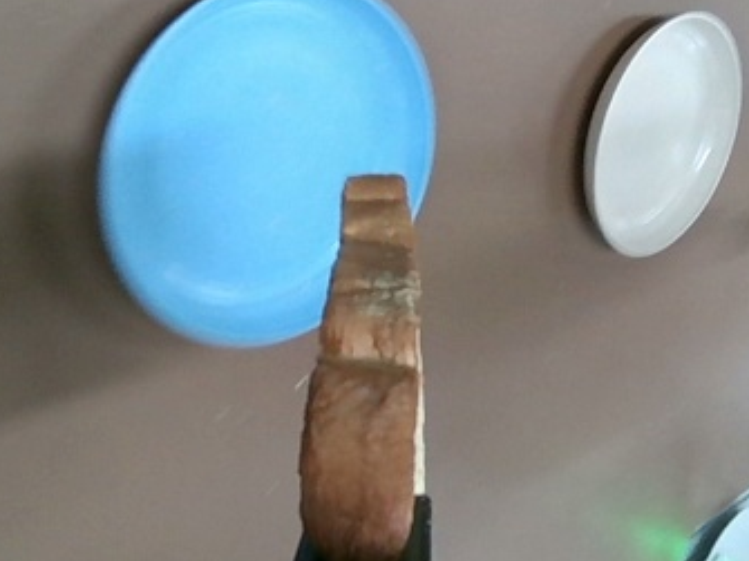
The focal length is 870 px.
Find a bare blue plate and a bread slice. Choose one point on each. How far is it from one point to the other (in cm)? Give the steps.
Bare blue plate: at (247, 141), depth: about 45.4 cm
Bread slice: at (367, 387), depth: about 12.3 cm
Offset in the image plane: about 10.6 cm
Depth offset = 45.4 - 12.3 = 33.1 cm
Distance = sqrt(offset in the image plane^2 + depth offset^2) = sqrt(10.6^2 + 33.1^2) = 34.8 cm
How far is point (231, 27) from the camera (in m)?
0.428
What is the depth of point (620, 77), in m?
0.633
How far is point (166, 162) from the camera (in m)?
0.424
